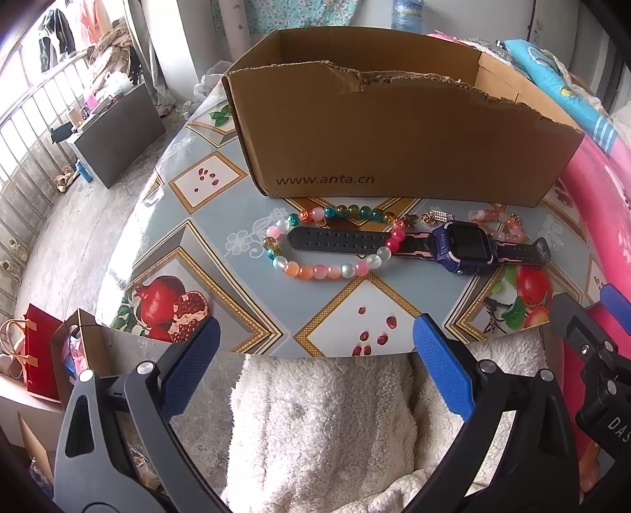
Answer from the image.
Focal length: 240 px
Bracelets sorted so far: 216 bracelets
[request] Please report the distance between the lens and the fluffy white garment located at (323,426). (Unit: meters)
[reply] The camera is 0.133 metres from the fluffy white garment located at (323,426).
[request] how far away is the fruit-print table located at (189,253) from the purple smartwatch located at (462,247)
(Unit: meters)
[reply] That's roughly 0.210 metres.
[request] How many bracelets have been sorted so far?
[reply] So far, 216 bracelets have been sorted.
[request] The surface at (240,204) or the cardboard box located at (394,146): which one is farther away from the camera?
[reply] The more distant is the surface at (240,204).
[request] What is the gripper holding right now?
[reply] Nothing, the jaws are empty
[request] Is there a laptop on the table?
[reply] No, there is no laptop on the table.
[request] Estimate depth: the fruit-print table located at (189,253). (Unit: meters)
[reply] About 0.178 metres from the camera.
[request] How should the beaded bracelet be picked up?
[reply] Gently, without pulling on the string
